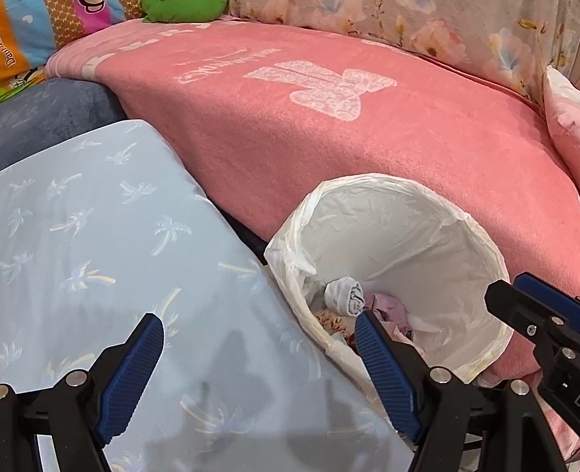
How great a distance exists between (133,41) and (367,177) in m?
0.81

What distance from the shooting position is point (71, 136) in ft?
1.83

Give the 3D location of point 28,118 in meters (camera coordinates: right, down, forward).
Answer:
(-0.617, -0.287, 0.479)

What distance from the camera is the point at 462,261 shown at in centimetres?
33.1

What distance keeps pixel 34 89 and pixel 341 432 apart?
3.624 ft

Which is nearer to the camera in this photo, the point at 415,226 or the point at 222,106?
the point at 415,226

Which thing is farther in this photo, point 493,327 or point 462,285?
point 462,285

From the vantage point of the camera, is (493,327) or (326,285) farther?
(326,285)

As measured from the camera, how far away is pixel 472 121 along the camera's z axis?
1.551 feet

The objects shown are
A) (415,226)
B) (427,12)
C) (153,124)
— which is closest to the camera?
(415,226)

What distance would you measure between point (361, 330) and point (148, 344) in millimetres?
81

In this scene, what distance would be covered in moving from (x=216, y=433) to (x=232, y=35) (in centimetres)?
90.6

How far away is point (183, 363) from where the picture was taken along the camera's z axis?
197 mm

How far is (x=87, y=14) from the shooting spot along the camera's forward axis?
65.5 centimetres

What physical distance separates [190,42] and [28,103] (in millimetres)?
493

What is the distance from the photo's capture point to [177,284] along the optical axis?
0.796ft

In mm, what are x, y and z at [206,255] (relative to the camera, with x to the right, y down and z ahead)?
(-76, 18, 268)

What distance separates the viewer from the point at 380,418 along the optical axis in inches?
7.37

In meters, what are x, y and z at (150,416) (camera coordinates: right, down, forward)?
(-0.094, 0.126, 0.167)

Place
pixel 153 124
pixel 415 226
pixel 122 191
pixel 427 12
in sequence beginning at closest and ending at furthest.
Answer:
pixel 122 191, pixel 415 226, pixel 153 124, pixel 427 12

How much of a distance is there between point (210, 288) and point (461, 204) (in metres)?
0.30

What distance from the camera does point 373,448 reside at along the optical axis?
0.17 m

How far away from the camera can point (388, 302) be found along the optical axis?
1.412 ft
